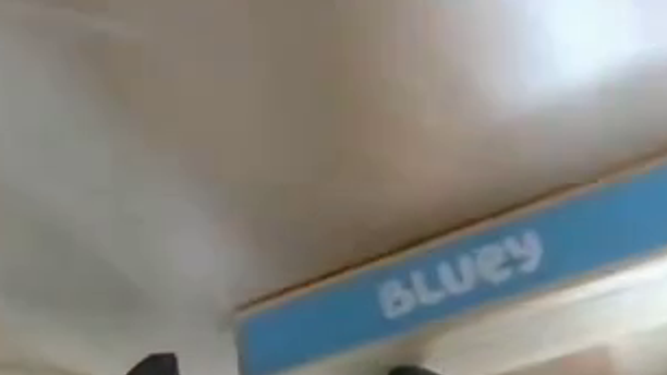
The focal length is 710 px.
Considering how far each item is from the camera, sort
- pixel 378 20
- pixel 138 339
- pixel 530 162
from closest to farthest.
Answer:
pixel 378 20 → pixel 530 162 → pixel 138 339

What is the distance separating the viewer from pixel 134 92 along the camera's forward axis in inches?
2.72

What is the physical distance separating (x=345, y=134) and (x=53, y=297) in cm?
4.9

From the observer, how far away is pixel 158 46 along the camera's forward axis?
66 millimetres

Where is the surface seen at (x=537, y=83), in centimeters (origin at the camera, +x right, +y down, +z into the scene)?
(2.0, -1.0, 7.9)

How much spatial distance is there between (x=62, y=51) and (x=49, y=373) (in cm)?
7.2

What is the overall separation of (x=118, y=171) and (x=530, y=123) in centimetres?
4.6

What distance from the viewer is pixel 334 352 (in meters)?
0.10

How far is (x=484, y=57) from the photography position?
0.07 metres

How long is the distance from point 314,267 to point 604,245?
0.04 metres

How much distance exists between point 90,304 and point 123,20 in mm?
51

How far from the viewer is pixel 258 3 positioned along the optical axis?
2.52 inches

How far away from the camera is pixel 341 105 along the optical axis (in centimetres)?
7.6

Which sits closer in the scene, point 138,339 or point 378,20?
point 378,20

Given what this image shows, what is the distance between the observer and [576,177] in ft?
0.31

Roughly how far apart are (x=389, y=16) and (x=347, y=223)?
0.105 feet

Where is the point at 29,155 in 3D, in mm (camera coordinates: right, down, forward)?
(-33, -4, 73)

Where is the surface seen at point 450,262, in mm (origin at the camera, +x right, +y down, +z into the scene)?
(15, 11, 100)

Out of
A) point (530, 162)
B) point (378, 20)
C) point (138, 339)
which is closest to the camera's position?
point (378, 20)

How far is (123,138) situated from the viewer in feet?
0.24

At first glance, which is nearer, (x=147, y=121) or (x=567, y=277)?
(x=147, y=121)

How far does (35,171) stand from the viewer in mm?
75
